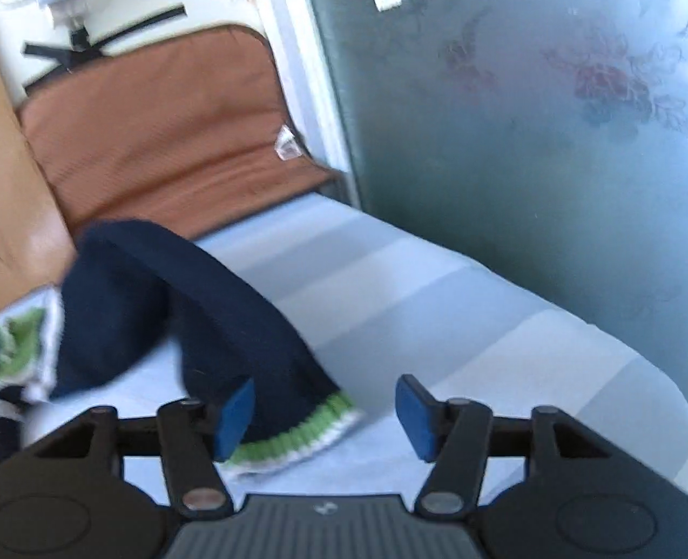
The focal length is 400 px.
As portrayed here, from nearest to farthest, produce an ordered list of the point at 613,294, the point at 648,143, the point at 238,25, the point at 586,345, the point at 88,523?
the point at 88,523 → the point at 586,345 → the point at 648,143 → the point at 613,294 → the point at 238,25

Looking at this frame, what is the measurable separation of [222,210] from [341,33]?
0.788 ft

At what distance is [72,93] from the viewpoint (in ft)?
1.020

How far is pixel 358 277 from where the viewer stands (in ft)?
0.821

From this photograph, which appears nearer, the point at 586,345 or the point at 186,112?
the point at 586,345

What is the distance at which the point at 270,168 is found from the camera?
0.430m

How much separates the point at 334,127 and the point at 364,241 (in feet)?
0.762

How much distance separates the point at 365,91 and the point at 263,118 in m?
0.118

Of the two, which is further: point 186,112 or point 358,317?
point 186,112

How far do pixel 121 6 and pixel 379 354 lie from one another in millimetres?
434

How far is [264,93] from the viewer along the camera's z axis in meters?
0.407

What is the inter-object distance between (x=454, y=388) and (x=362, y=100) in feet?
1.206

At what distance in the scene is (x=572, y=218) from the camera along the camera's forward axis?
11.97 inches

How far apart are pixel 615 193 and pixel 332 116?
322 mm

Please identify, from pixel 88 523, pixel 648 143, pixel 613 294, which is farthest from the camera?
pixel 613 294

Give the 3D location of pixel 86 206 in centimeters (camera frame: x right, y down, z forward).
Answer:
(-27.4, -8.2, 36.0)

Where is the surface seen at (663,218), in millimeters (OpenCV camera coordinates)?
(247, -50, 234)

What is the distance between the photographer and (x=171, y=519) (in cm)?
5.2

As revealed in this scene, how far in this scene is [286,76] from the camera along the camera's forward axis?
420mm

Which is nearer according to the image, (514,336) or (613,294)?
(514,336)

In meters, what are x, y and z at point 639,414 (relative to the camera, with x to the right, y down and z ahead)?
(0.119, 0.052, 0.122)

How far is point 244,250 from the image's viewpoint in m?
0.330

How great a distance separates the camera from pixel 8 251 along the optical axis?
330 millimetres
